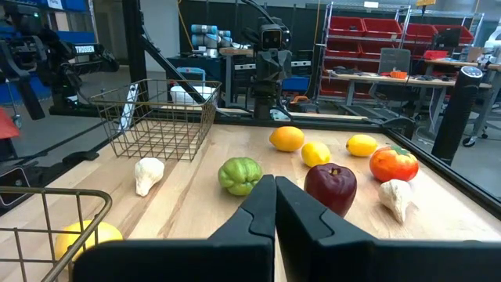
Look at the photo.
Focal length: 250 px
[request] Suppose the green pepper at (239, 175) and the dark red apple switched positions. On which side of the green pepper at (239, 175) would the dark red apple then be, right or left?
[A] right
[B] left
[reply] [B]
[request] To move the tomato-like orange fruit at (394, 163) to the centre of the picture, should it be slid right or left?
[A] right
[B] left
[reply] [B]
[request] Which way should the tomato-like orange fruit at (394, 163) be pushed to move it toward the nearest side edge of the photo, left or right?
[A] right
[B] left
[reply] [A]
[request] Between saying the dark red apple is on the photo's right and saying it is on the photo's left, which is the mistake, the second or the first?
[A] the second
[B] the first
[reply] [A]
